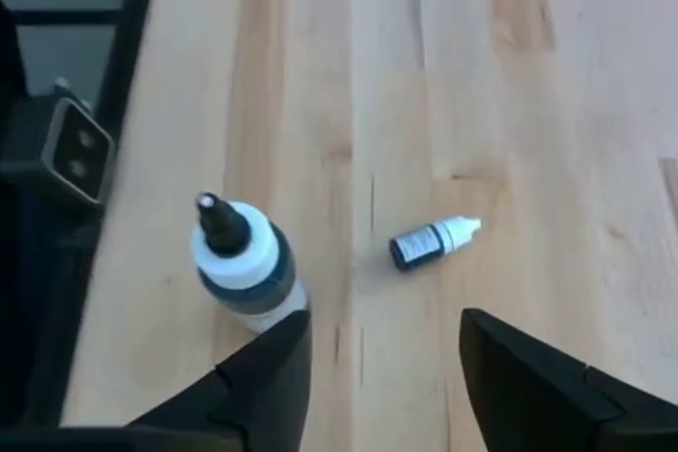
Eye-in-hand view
**For a person standing opposite the camera and facing it, which side of the upright dark bottle near 241,265 is the small dropper bottle near 434,245 on from their point of view, left or right?
[A] left
[B] right**
[A]

**To keep a tool well away from the upright dark bottle near 241,265, on which side of the small dropper bottle near 434,245 should it wait, left or right in the image?
[A] right
[B] left**
[A]

